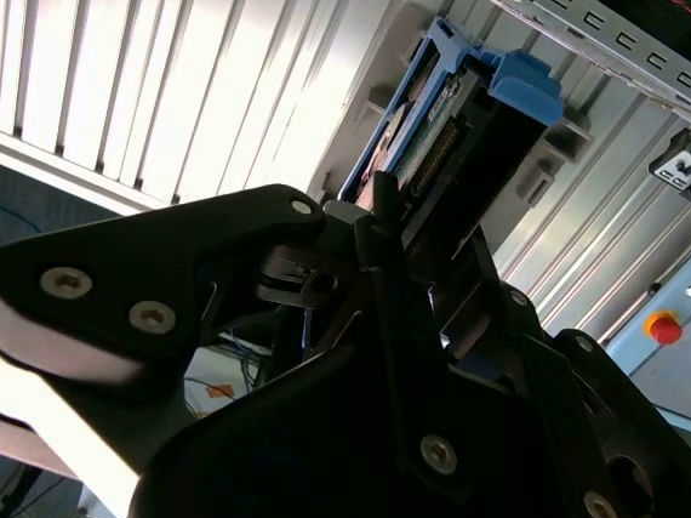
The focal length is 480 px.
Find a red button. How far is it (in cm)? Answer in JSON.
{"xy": [661, 325], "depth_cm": 50.8}
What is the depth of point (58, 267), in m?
0.072
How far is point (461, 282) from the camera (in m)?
0.138
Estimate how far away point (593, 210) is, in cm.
49.9
